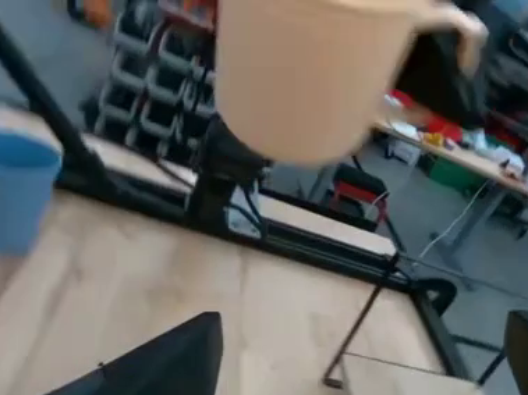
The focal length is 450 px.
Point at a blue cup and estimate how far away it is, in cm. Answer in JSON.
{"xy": [16, 185], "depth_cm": 40.9}
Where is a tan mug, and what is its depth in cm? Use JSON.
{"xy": [312, 53], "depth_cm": 18.1}
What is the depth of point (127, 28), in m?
1.934
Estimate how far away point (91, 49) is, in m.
3.413
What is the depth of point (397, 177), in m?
4.320
